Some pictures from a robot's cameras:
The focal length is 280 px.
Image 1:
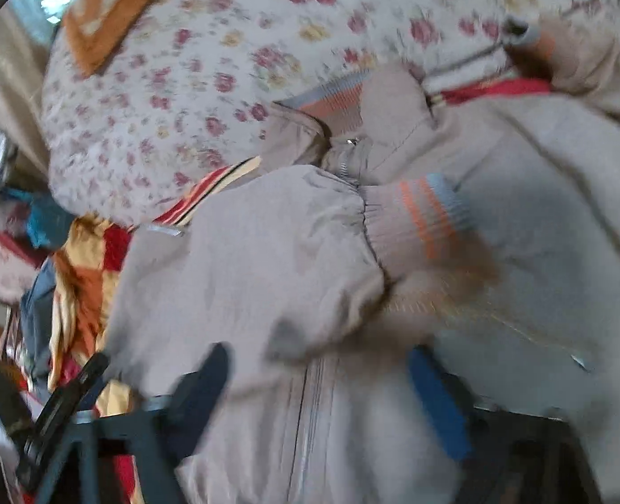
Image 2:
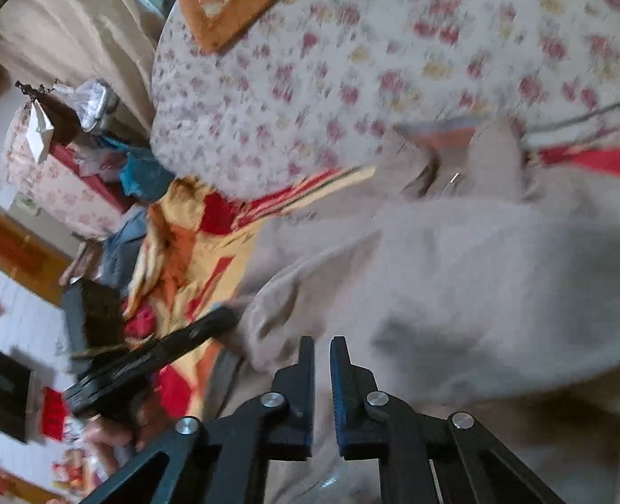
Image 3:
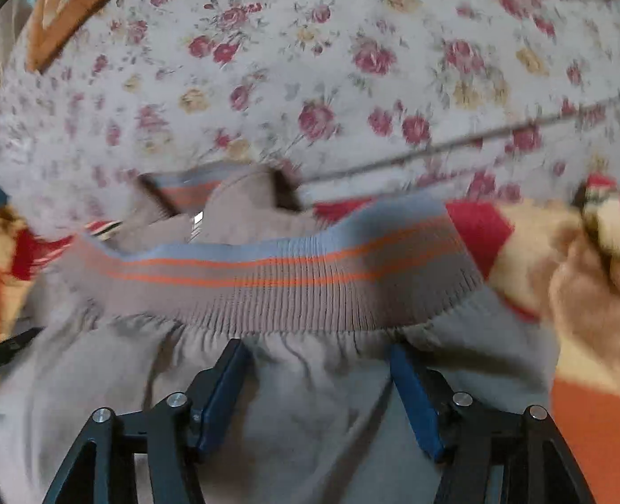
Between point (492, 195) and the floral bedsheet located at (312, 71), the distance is 6.1 in.
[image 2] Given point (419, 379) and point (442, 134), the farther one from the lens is point (442, 134).
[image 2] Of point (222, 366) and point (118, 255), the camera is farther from point (118, 255).
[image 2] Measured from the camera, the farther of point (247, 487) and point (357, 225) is point (357, 225).
